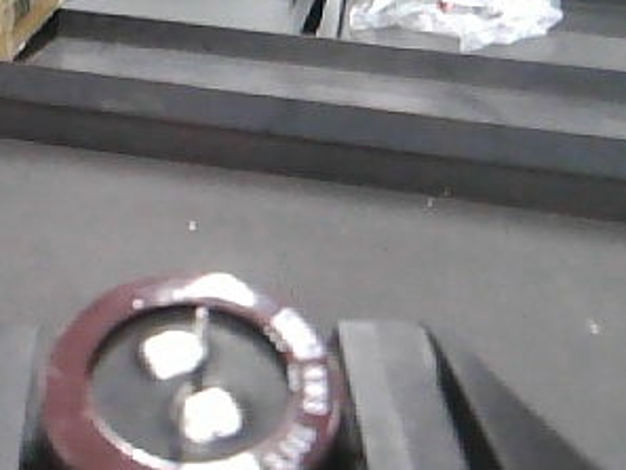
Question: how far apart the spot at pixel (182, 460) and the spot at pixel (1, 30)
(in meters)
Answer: 0.919 m or so.

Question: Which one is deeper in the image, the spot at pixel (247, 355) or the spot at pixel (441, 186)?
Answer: The spot at pixel (441, 186) is the farther one.

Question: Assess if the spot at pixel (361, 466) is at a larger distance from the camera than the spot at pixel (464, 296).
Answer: no

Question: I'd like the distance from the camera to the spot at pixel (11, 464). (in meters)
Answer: About 0.090 m from the camera.

